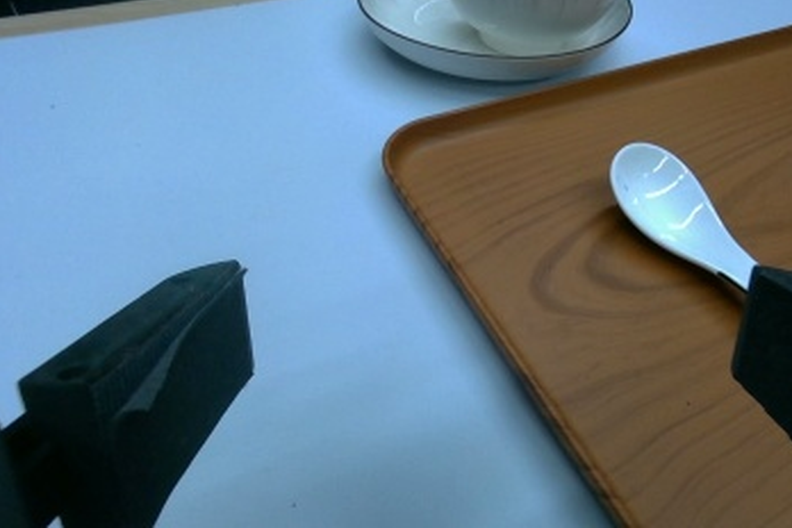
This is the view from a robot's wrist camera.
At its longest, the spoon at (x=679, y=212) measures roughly 8 cm.
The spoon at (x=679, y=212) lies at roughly 22 cm from the camera.
